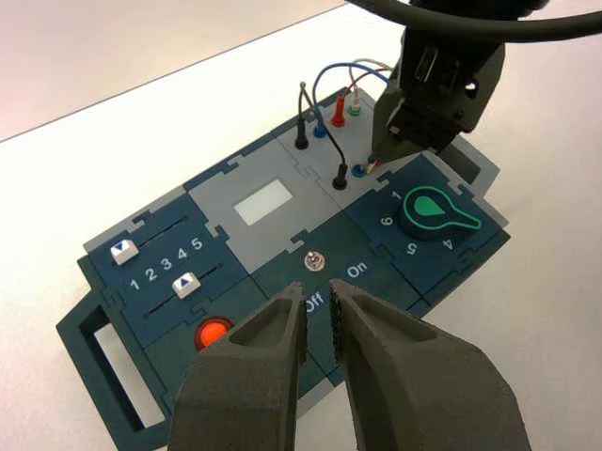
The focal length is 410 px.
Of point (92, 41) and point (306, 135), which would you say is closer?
point (306, 135)

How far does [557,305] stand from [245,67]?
413 mm

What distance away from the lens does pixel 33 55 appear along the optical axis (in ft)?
1.52

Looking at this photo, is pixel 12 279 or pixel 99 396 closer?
pixel 99 396

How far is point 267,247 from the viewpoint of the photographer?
0.34 meters

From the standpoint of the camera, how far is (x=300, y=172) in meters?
0.38

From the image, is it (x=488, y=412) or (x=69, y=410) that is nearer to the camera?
(x=488, y=412)

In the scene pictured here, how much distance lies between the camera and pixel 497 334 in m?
0.37

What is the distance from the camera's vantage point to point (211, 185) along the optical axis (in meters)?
0.37

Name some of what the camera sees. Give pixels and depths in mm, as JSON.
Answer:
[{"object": "green knob", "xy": [431, 212], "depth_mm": 337}]

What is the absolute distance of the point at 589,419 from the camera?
333 mm

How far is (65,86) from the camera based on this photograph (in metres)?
0.45

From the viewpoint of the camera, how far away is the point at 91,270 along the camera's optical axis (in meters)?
0.33

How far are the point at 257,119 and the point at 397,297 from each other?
0.788ft

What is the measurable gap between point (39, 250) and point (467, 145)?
1.346 ft

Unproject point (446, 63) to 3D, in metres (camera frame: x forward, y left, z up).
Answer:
(0.236, -0.083, 0.093)

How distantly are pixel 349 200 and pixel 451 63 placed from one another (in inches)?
6.01

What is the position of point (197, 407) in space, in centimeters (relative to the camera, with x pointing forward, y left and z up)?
(6.9, 1.8, -3.1)
